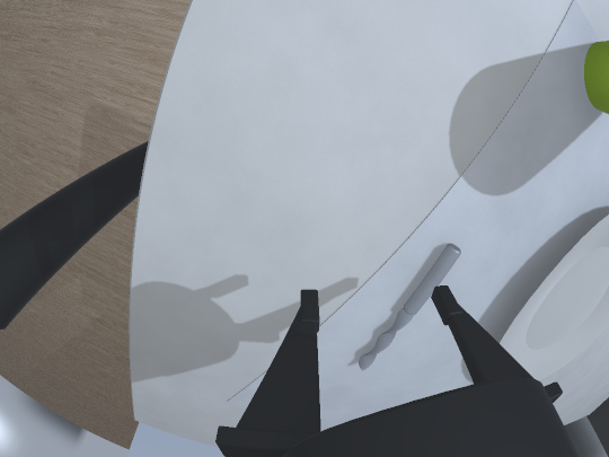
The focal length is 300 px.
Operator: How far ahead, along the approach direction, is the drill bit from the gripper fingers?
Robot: About 2.6 centimetres, forward only.
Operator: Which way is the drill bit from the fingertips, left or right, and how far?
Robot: Best guess: 3.4 centimetres right.
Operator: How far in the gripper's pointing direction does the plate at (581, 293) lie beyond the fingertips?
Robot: 3.1 centimetres in the pointing direction.
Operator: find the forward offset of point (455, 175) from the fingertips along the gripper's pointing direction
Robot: 3.6 centimetres forward.
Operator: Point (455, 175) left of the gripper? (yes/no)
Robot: no
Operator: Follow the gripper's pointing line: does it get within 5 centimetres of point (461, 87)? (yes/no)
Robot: no
